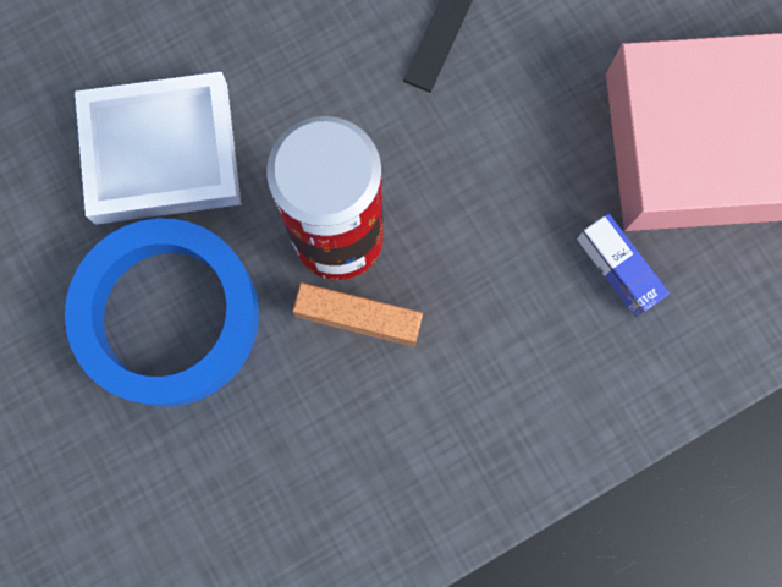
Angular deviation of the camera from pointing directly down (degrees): 11°
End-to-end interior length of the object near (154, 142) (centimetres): 7.2 centimetres
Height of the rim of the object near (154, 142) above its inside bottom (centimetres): 1.1 centimetres
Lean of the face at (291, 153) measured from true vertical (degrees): 90°
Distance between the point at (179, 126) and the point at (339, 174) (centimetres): 17.8 centimetres
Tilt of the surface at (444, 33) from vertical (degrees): 90°
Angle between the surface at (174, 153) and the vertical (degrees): 90°
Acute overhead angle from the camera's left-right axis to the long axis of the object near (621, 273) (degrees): 55°
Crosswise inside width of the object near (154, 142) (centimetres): 6.1 centimetres
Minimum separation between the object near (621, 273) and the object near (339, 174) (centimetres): 11.5 centimetres
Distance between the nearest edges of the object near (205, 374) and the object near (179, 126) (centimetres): 0.9 centimetres
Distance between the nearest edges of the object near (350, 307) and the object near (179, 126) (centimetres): 6.5 centimetres
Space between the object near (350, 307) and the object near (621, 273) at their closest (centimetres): 10.4 centimetres
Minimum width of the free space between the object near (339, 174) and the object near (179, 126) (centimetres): 3.6 centimetres
